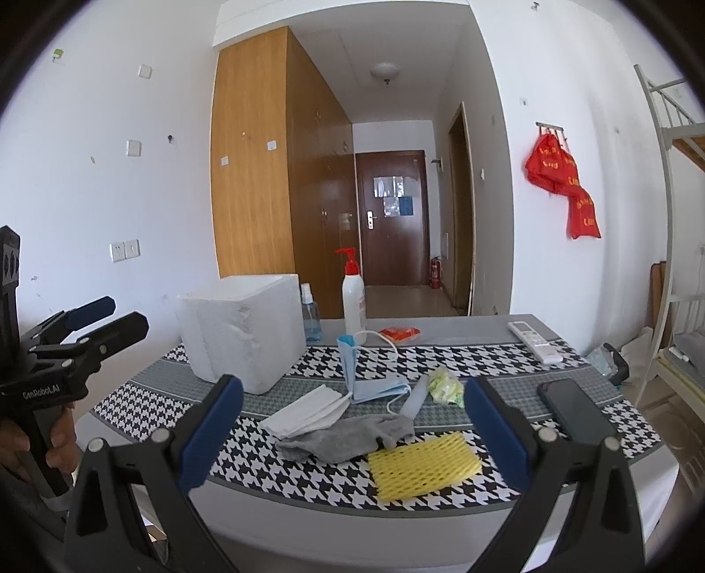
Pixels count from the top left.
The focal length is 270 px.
farther from viewpoint the red packet @ column 399, row 333 vs the white folded tissue @ column 306, row 411 = The red packet
camera depth of the blue face mask @ column 368, row 386 = 0.39 m
less depth (the white foam box @ column 242, row 335 vs the remote @ column 533, row 342) = The white foam box
the white pump bottle @ column 354, row 299 range from camera = 0.52 m
